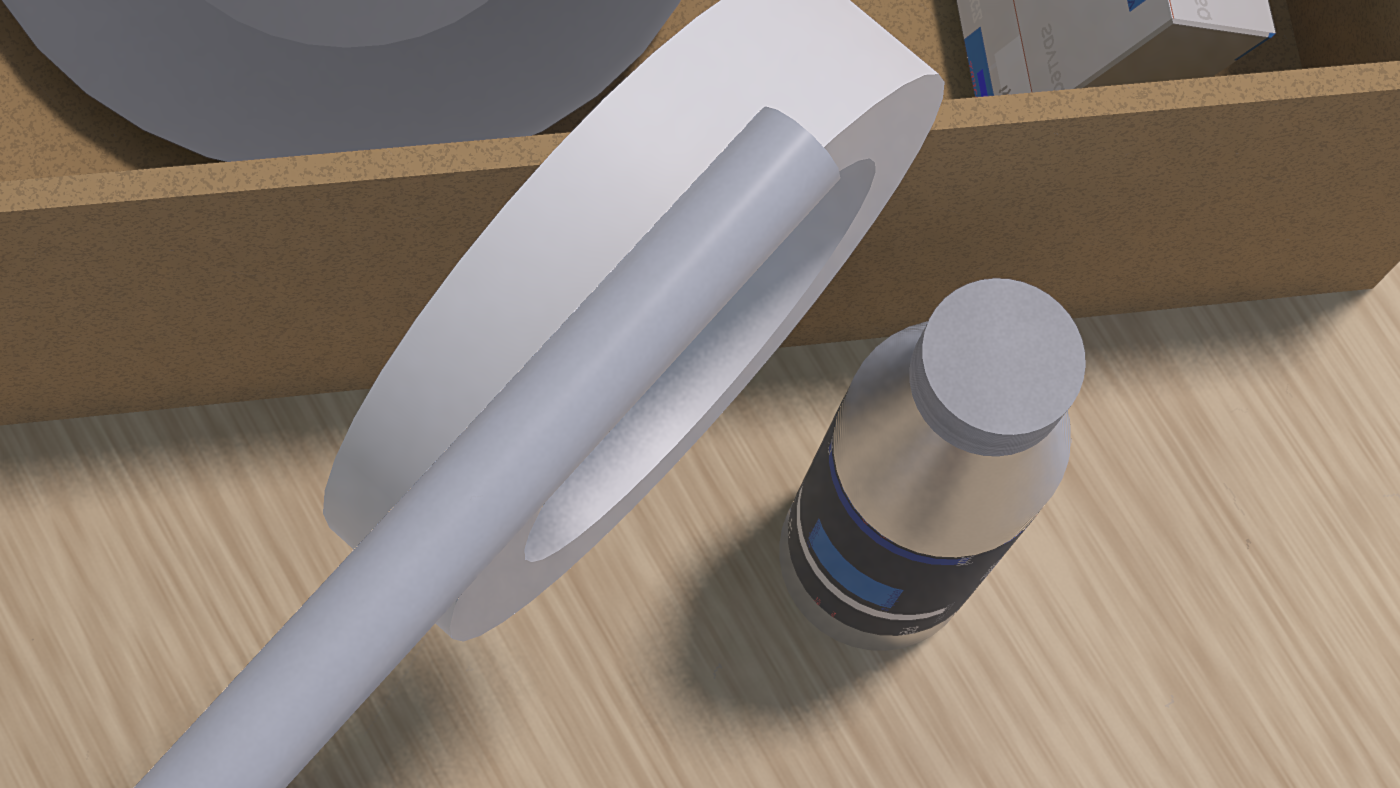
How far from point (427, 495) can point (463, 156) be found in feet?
0.639

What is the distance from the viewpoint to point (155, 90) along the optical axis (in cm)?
58.8

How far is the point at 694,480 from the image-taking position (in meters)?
0.589

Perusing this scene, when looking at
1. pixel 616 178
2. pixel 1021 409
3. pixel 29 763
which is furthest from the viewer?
pixel 29 763

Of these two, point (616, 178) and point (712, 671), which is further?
point (712, 671)

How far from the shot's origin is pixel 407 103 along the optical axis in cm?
59.6

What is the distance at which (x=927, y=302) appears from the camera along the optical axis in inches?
23.08

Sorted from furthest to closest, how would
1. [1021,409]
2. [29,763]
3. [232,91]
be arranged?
[232,91]
[29,763]
[1021,409]

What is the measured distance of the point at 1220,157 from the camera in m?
0.526

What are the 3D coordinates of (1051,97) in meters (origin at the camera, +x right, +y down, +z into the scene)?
(0.069, -0.058, 0.496)

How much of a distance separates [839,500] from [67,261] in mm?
159

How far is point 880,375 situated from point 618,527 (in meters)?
0.115

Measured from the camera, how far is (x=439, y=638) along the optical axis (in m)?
0.571

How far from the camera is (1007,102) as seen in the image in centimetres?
49.5

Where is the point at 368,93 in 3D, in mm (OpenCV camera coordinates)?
(-78, -71, 598)

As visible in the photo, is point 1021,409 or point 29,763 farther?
point 29,763

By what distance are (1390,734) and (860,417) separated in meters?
0.177

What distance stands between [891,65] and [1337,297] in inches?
12.17

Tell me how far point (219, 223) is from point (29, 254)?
0.122 ft

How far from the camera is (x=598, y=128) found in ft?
1.045

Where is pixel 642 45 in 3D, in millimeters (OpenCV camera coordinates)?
(-14, -83, 603)

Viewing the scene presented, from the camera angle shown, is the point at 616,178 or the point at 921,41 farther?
the point at 921,41

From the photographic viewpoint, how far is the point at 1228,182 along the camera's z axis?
0.541 m
